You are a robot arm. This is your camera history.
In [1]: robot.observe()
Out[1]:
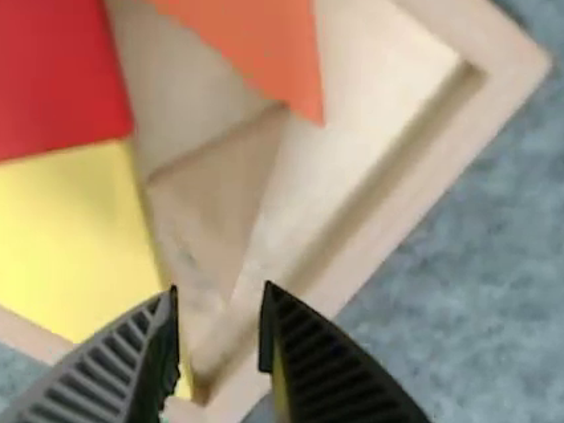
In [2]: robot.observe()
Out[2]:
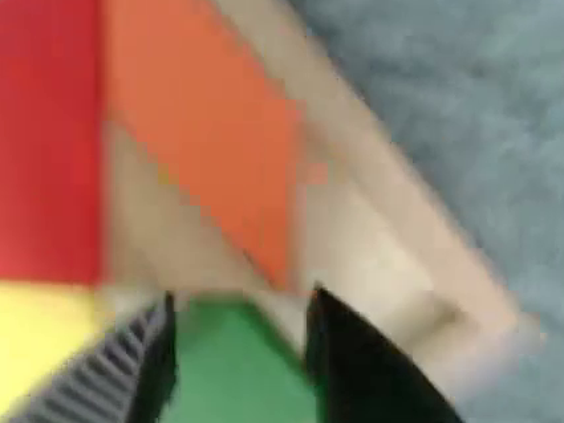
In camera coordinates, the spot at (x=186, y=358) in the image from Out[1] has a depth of 14cm.
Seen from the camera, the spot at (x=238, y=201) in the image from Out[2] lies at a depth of 10cm.
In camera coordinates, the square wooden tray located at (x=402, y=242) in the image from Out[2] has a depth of 10cm.
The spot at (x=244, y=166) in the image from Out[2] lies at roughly 9cm from the camera.
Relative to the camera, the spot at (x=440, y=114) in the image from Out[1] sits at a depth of 12cm.
